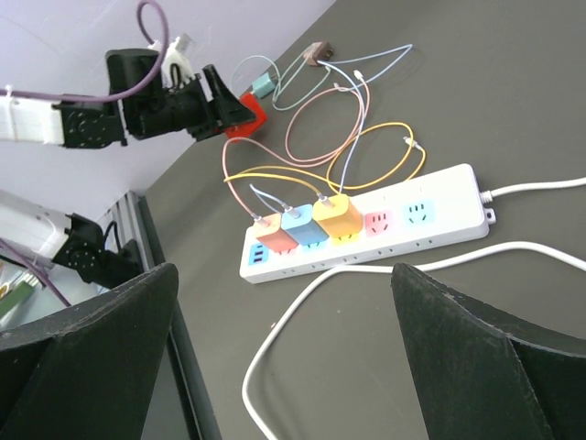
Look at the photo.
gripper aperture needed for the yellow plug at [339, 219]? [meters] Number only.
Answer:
0.043
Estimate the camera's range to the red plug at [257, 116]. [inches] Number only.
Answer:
25.9
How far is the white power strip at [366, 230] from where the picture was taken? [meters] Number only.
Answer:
0.401
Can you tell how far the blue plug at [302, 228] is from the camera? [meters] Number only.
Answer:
0.409
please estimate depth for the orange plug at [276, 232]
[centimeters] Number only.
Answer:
42.1
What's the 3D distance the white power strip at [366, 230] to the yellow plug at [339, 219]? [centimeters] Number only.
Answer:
3.8
